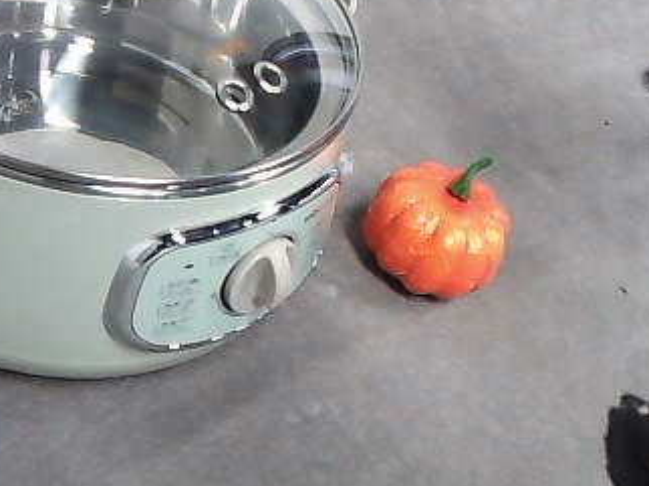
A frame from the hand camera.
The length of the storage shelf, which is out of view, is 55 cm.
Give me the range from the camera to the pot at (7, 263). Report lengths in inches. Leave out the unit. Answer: 13.9
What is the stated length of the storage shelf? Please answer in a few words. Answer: 55 cm
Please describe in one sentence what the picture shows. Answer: A pale green electric cooker with a shiny metallic interior stands on a mottled grey surface beside a small orange pumpkin with a green stem, and a dark object is partly visible at the right edge.
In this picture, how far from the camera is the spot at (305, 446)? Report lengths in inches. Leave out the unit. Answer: 17.5
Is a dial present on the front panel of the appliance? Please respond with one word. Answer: Yes
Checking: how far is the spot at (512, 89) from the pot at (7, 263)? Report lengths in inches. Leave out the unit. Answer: 18.8
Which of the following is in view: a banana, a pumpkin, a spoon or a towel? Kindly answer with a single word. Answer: Pumpkin
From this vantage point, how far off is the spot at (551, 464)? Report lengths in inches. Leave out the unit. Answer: 18.9
